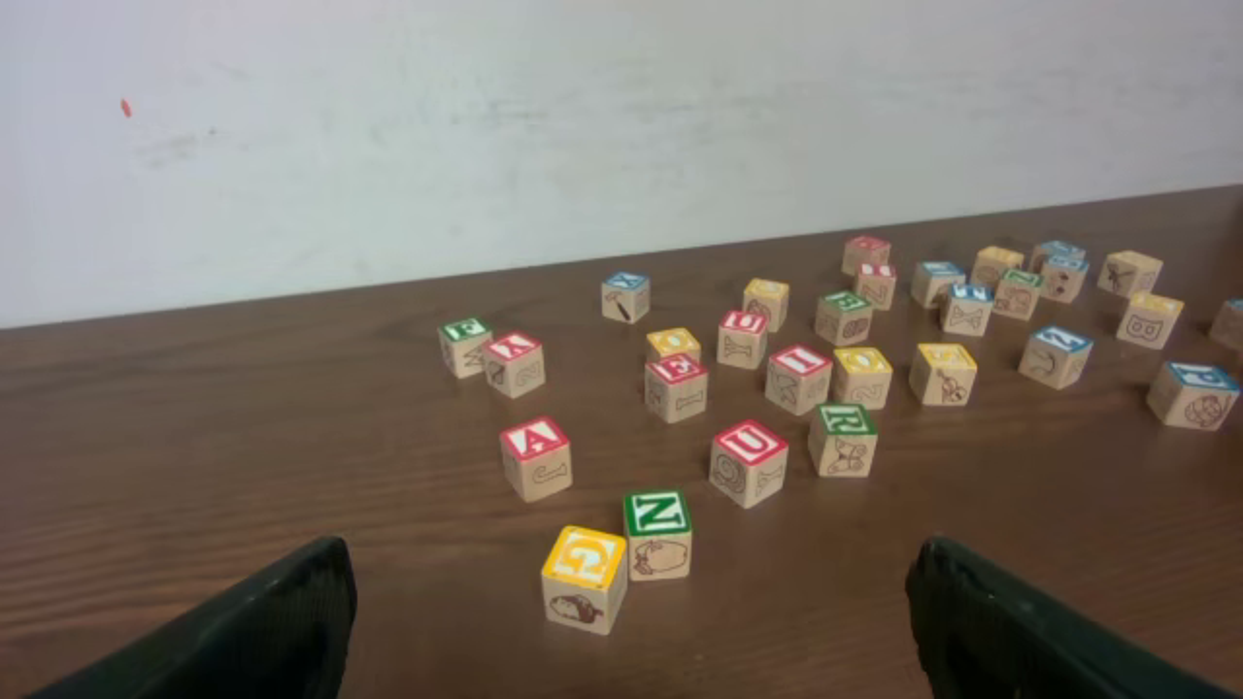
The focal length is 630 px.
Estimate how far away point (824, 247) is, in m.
0.65
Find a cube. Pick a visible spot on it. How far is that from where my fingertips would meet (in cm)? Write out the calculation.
Where the fingertips would meet: pixel (620, 573), depth ≈ 9.5 cm
Cube: pixel (585, 579), depth ≈ 26.2 cm
Ahead = object depth − fingertip depth = 26.2 − 9.5 = 16.7 cm
Right of the fingertips ≈ -1.6 cm
Down from the fingertips ≈ 6.2 cm
Distance = √(ahead² + right² + down²) = √(16.7² + (-1.6)² + 6.2²) = 17.9 cm
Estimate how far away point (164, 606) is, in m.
0.29
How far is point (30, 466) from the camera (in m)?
0.37
